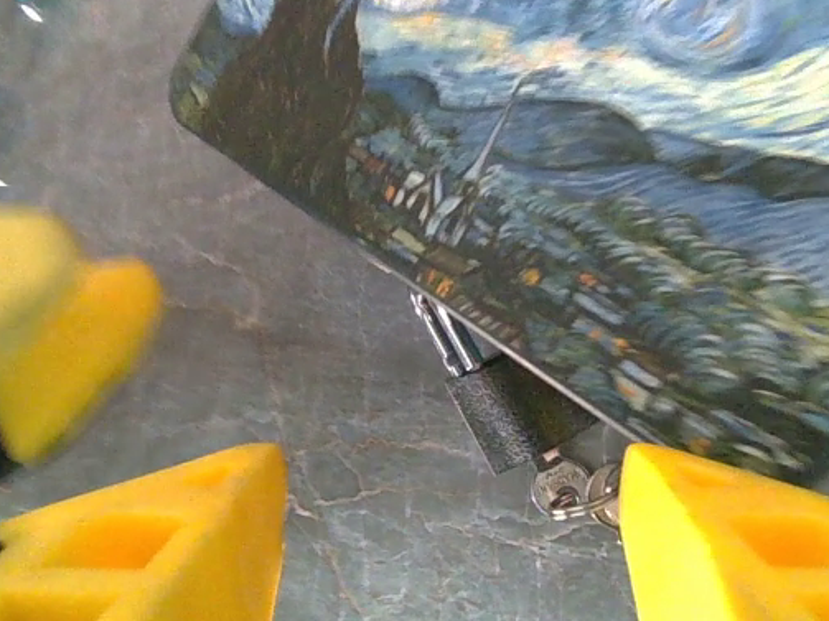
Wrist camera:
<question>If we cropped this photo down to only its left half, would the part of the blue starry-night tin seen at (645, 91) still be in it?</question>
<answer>no</answer>
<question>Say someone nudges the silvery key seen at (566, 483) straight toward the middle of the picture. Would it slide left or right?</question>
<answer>left</answer>
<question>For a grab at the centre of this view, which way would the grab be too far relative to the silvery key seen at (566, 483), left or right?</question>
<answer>left</answer>
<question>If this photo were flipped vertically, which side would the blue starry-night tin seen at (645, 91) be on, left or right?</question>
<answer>right</answer>
